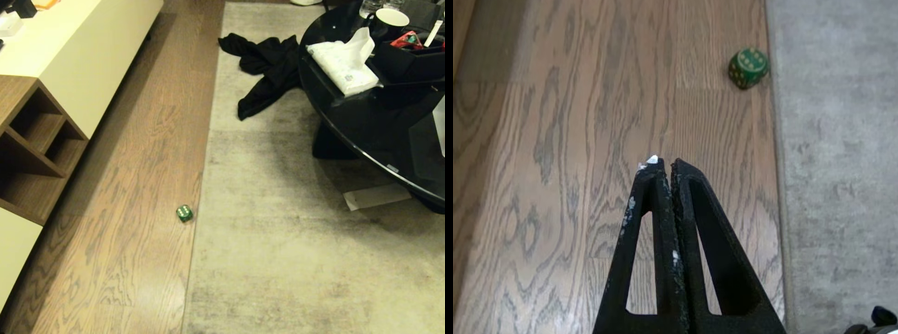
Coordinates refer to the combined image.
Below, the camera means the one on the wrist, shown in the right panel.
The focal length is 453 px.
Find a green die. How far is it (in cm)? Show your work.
Pixel: (748, 68)
Edge pixels: (732, 81), (762, 53)
Apparent span = √((762 − 732)² + (81 − 53)²) = 41 px
Actual span ≈ 6.5 cm
Depth = focal length × actual span / apparent span = 453 × 6.5 / 41 = 71.8 cm
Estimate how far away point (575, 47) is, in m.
0.804
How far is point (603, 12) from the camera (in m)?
0.827
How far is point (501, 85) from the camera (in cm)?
78.2
